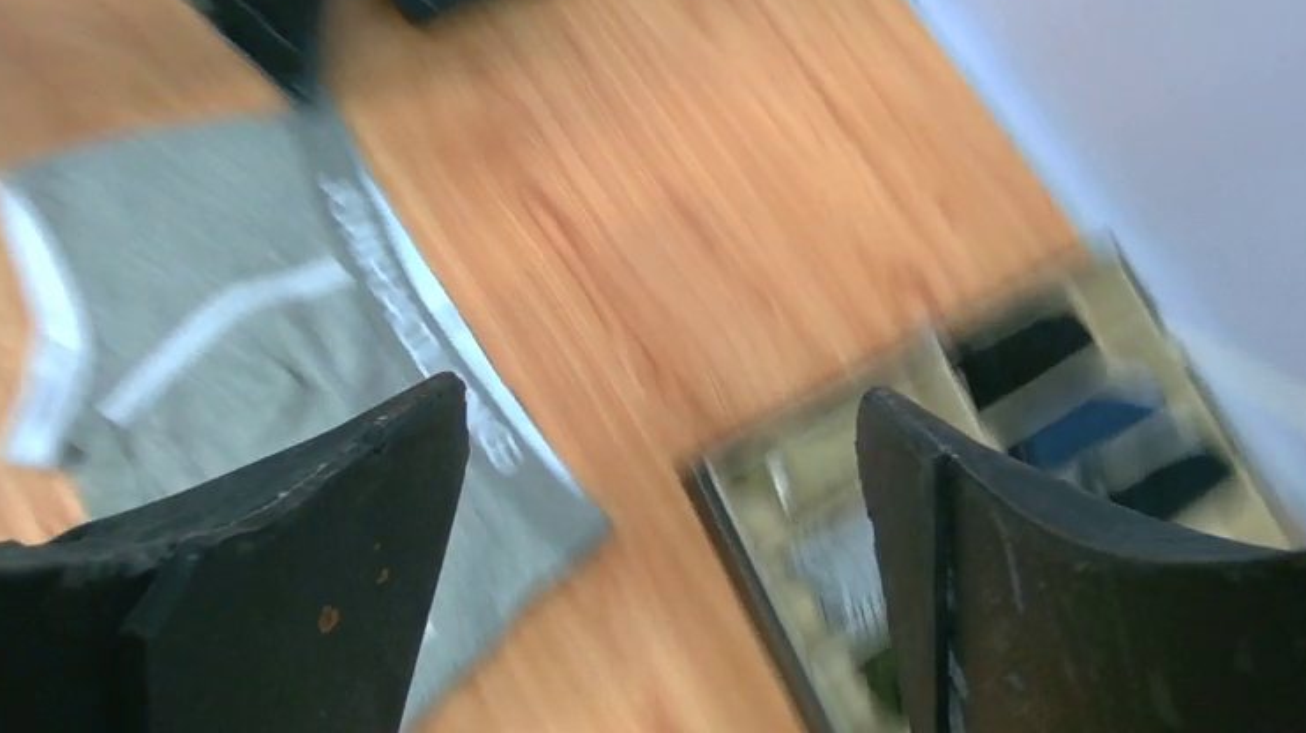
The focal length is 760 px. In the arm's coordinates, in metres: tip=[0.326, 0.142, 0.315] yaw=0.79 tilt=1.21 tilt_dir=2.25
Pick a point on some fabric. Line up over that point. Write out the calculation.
Fabric: at (244, 309)
Where the gripper would land: (543, 497)
Offset right in the image: about -0.166 m
Offset up in the image: about 0.097 m
Image right, in the arm's axes = (cos(yaw), sin(yaw)) = (cos(0.79), sin(0.79)) = (0.704, 0.710)
Image up, in the arm's axes = (-sin(yaw), cos(yaw)) = (-0.710, 0.704)
Move = offset right * image right + offset up * image up = -0.166 * (0.704, 0.710) + 0.097 * (-0.710, 0.704) = (-0.186, -0.050) m
Target = tip + move = (0.326, 0.142) + (-0.186, -0.050) = (0.140, 0.092) m
Distance to move = sqrt((-0.186)^2 + (-0.050)^2) = 0.193 m
Lined up before the move (within 0.02 m)? 0.193 >= 0.02, so no
